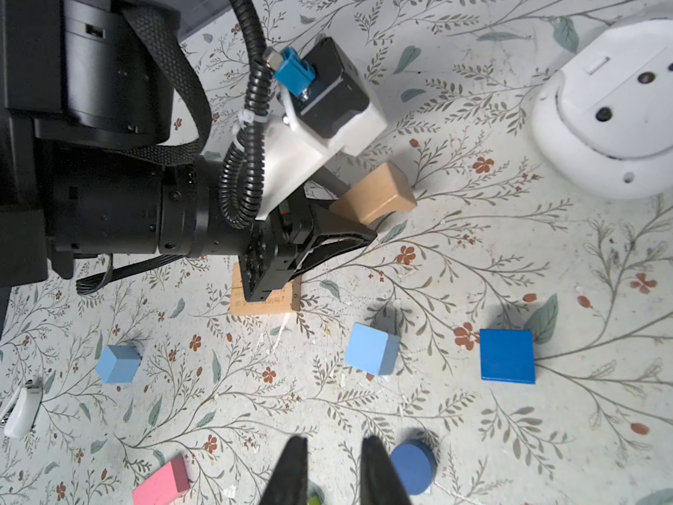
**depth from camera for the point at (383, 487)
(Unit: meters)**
0.074

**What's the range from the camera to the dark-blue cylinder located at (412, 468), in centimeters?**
24.7

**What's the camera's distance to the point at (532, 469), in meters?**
0.229

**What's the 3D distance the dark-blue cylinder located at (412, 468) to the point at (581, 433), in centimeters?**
10.7

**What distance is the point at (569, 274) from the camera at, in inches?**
9.6

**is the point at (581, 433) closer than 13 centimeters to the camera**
no

